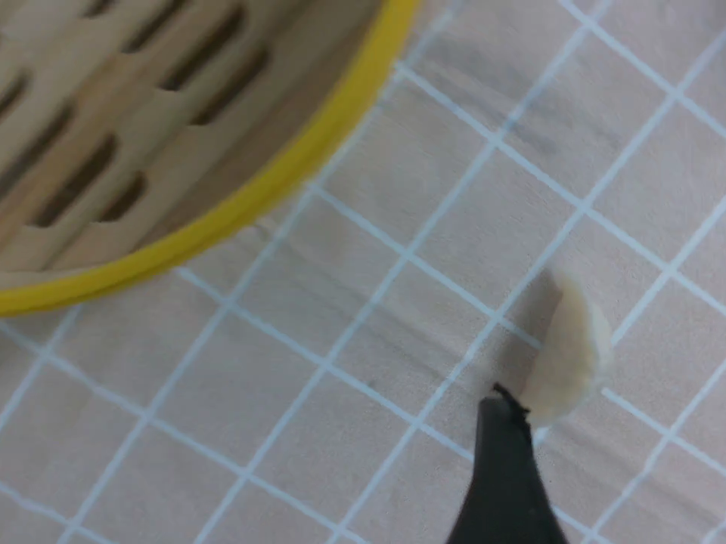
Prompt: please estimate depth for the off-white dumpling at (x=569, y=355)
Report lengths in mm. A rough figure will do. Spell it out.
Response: two hundred fifty-two millimetres

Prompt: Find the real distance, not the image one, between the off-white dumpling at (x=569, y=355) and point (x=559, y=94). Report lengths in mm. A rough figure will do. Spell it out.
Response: ninety-six millimetres

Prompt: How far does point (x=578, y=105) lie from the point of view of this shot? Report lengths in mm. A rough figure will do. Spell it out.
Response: two hundred forty-three millimetres

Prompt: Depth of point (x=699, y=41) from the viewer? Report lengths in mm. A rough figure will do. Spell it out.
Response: two hundred forty-two millimetres

